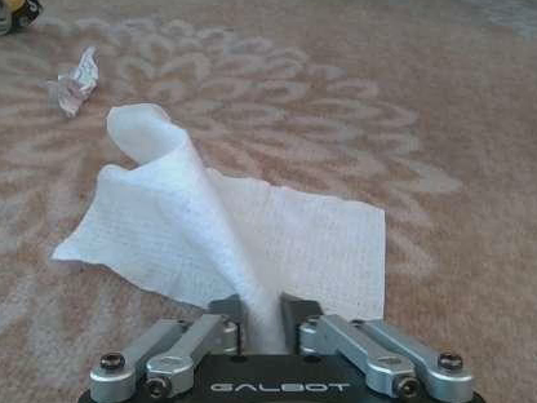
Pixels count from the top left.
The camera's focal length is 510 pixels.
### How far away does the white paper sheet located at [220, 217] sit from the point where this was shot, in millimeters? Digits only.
237

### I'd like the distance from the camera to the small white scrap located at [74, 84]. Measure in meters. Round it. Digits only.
0.38

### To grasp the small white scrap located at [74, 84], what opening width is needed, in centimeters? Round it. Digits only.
3

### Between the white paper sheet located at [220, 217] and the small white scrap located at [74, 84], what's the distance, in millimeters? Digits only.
202

